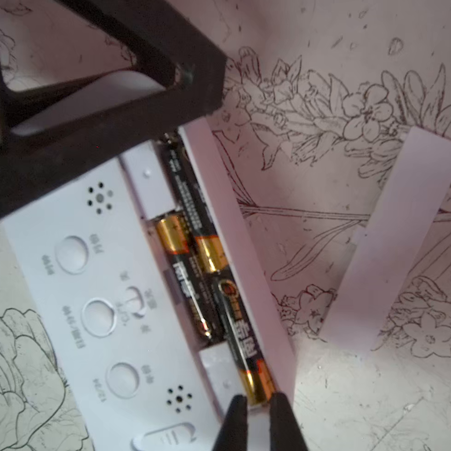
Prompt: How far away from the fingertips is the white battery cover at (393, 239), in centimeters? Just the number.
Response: 8.6

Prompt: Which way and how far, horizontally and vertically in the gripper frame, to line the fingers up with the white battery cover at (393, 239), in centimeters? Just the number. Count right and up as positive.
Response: (5.7, 2.7)

